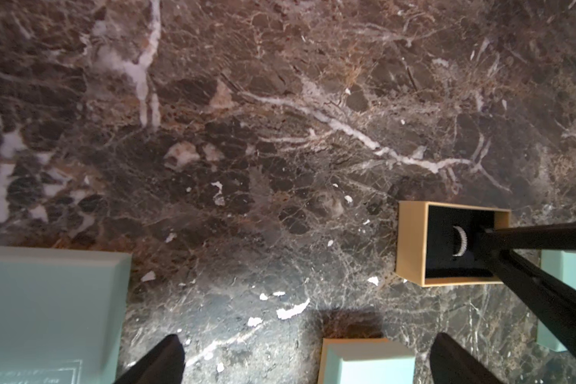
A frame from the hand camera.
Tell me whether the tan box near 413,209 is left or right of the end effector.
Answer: right
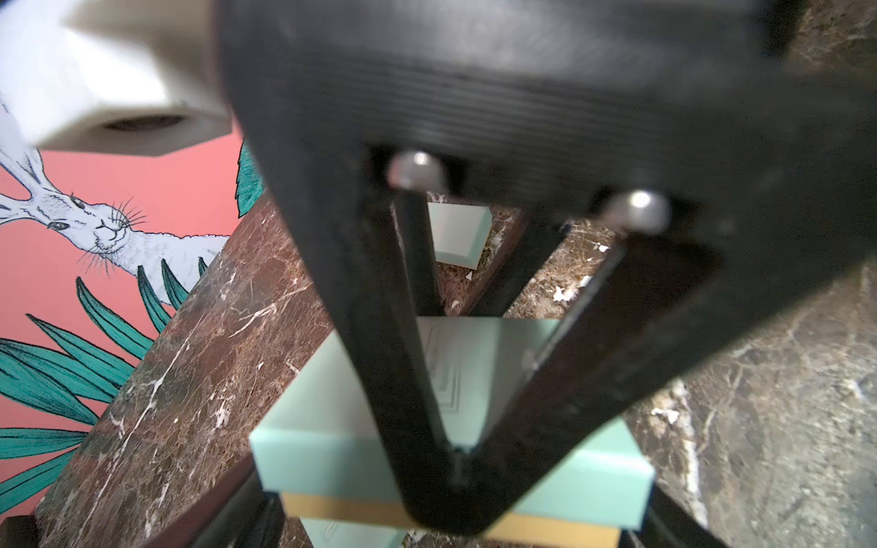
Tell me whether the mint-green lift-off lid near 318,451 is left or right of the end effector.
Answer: left
